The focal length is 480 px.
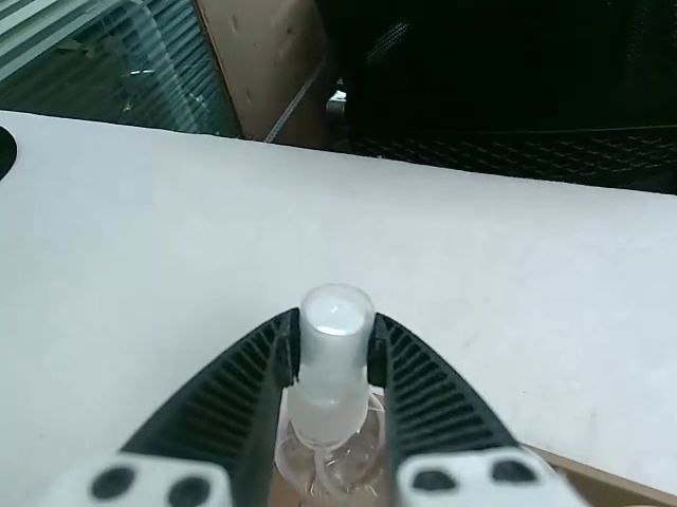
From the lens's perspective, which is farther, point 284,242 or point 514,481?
point 284,242

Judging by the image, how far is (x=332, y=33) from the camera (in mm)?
519

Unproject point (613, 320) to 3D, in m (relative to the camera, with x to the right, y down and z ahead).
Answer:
(0.154, 0.039, 0.279)

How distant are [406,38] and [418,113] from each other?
9.1 centimetres

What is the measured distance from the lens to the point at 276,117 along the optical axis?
1273mm

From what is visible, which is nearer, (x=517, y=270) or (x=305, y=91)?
(x=517, y=270)

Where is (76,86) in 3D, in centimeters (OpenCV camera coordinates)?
(-48.5, -30.1, 85.6)

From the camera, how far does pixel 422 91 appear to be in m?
0.502

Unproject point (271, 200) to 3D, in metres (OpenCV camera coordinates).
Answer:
(-0.062, -0.043, 0.383)

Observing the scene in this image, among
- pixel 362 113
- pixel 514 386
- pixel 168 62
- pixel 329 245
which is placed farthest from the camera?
pixel 168 62

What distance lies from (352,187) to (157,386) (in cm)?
20.1

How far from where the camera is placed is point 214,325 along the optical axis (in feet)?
1.018

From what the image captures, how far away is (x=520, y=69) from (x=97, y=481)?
1.518ft

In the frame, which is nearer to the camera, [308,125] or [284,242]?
[284,242]

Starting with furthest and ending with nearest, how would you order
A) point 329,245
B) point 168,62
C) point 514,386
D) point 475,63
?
1. point 168,62
2. point 475,63
3. point 329,245
4. point 514,386

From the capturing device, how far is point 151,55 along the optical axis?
0.992m

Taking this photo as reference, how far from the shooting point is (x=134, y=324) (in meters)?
0.318

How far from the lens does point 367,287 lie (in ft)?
1.034

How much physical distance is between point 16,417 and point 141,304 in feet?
0.312

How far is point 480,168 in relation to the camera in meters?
0.546

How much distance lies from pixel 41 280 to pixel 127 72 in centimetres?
73.8

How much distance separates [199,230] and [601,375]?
0.288m

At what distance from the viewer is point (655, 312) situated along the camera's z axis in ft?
0.917
